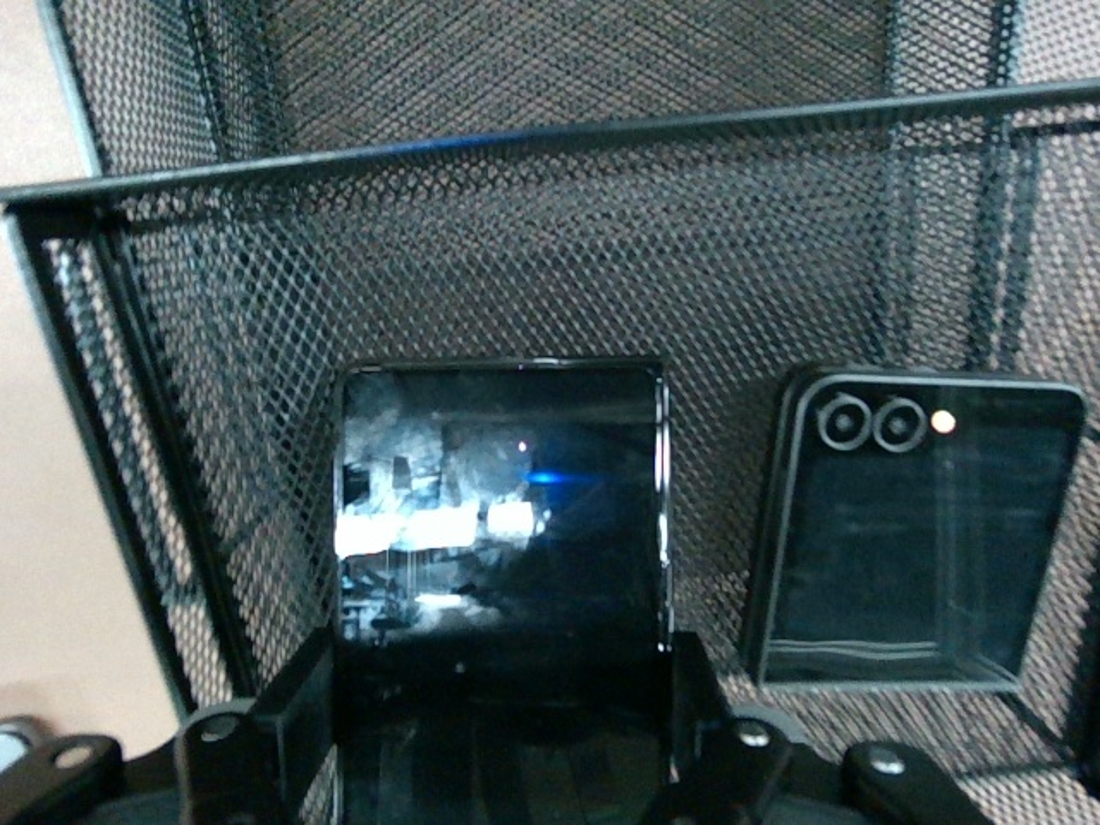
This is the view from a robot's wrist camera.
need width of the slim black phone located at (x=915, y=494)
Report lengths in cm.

Probably around 7 centimetres.

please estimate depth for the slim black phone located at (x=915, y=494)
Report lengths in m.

0.16 metres from the camera.

